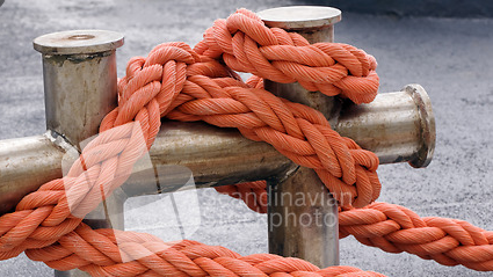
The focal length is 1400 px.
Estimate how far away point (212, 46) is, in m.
2.25
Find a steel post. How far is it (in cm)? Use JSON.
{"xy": [78, 123], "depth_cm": 213.8}
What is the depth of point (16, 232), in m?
2.07
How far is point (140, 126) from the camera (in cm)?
208.9
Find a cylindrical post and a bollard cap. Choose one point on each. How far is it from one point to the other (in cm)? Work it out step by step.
Cylindrical post: at (172, 147), depth ≈ 215.2 cm
Bollard cap: at (79, 42), depth ≈ 212.6 cm
Difference in the image plane ≈ 21.3 cm
Depth difference = 215.2 − 212.6 = 2.6 cm
Distance = √(difference in the image plane² + depth difference²) = √(21.3² + 2.6²) = 21.5 cm
